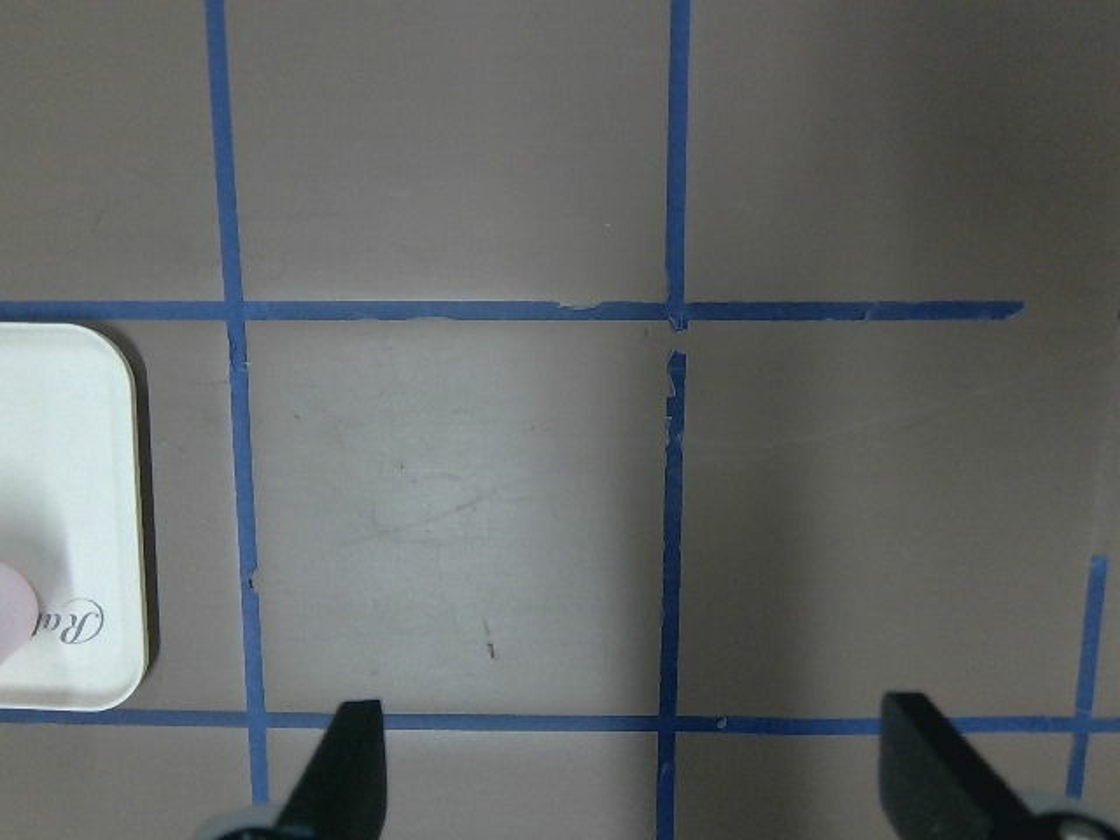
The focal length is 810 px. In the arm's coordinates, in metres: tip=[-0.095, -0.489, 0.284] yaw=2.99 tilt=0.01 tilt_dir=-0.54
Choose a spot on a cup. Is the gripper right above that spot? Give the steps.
Cup: pixel (18, 595)
Going straight down, the gripper lands at: (596, 468)
Gap right in the image ≈ -0.326 m
Gap up in the image ≈ -0.065 m
Image right, in the arm's axes = (cos(yaw), sin(yaw)) = (cos(2.99), sin(2.99)) = (-0.989, 0.151)
Image up, in the arm's axes = (-sin(yaw), cos(yaw)) = (-0.151, -0.989)
Move = gap right × image right + gap up × image up = -0.326 × (-0.989, 0.151) + (-0.065) × (-0.151, -0.989) = (0.332, 0.015) m
Target = tip + move = (-0.095, -0.489) + (0.332, 0.015) = (0.237, -0.474) m
Distance to move = √(0.332² + 0.015²) = 0.332 m
Lined up (within 0.02 m)? 0.332 ≥ 0.02, so no
